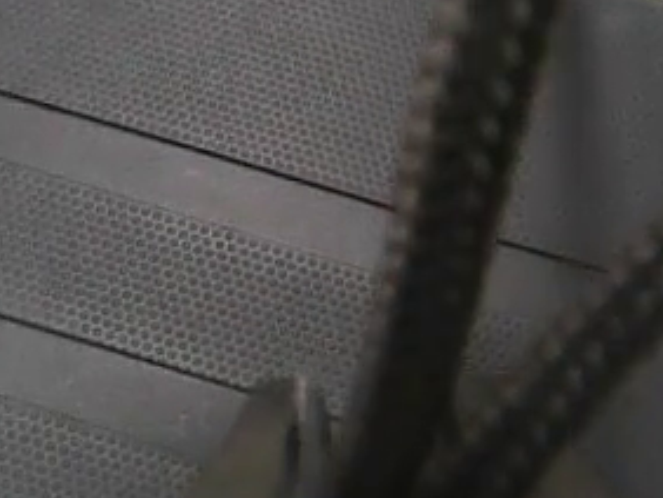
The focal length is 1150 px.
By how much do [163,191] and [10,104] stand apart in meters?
0.033

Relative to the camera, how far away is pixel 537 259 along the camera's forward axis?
20.3 cm

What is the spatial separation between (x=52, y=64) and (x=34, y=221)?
0.100ft

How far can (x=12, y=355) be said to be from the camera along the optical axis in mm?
197

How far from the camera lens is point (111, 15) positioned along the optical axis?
217 millimetres

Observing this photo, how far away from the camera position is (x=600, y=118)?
0.212m

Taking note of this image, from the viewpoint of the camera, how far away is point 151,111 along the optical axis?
0.211 m

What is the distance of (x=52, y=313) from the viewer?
0.199 m

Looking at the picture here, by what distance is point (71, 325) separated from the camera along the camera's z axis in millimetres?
198

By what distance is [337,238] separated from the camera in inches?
7.99

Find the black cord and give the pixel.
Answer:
[454, 287]

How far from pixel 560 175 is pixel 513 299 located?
26 mm

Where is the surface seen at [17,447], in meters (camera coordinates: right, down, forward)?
(-0.051, 0.032, 0.192)

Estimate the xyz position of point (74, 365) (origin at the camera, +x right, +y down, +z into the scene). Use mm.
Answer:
(-43, 19, 197)
